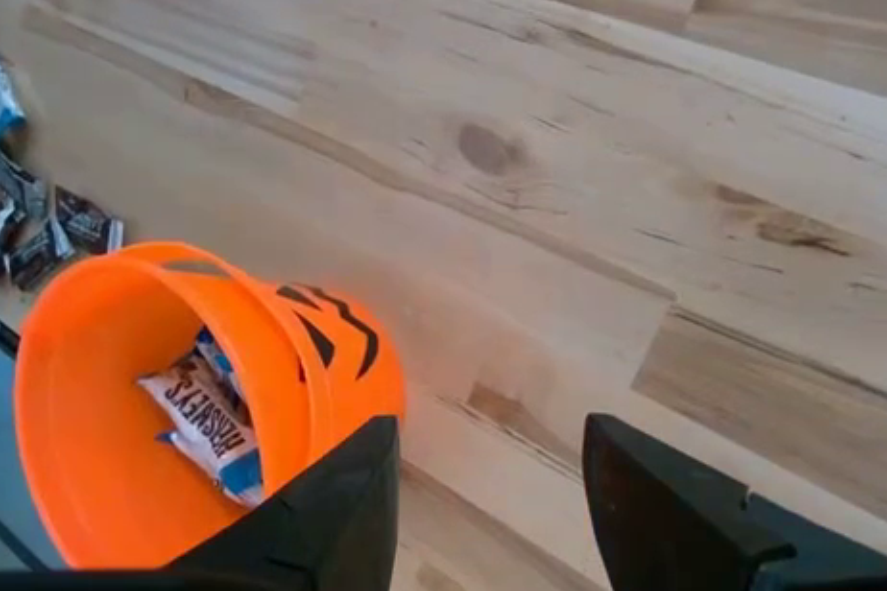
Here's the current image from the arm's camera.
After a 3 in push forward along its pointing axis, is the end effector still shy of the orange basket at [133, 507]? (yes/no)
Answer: Yes.
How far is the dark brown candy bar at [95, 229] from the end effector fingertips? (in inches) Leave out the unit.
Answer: 15.2
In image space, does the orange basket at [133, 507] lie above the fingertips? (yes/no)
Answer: No.
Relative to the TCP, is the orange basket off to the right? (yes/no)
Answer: No.
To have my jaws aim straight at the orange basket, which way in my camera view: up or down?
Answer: down
